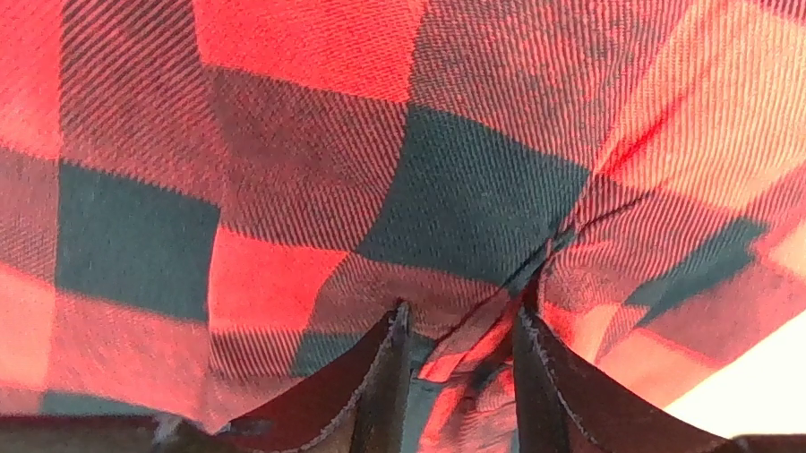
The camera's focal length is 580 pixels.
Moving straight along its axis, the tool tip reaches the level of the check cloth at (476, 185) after 1.0 centimeters.
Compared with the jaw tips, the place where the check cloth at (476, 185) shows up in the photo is higher.
